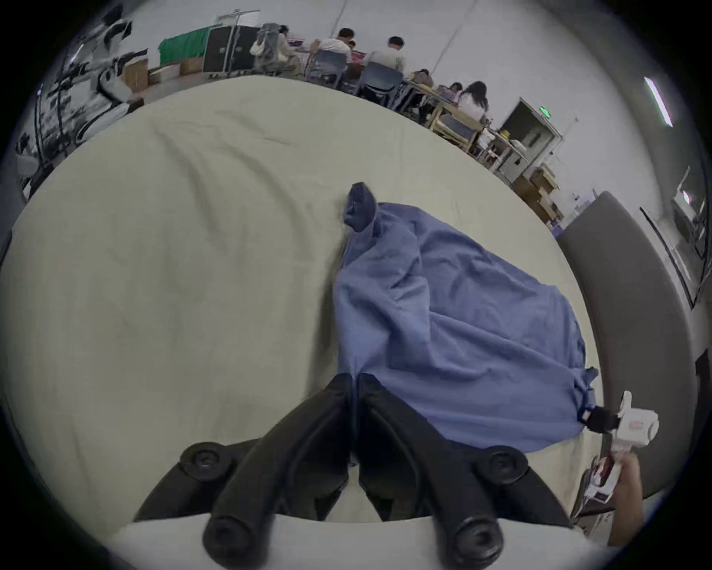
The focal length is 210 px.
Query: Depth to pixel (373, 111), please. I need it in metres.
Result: About 0.619 m.
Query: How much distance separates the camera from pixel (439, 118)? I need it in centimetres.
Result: About 184.7 cm.
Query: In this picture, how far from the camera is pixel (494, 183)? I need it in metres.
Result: About 0.711 m.
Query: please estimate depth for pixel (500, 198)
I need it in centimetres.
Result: About 58.9 cm.
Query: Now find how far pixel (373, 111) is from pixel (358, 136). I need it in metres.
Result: About 0.407 m.
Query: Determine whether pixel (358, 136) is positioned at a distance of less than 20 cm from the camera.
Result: No.
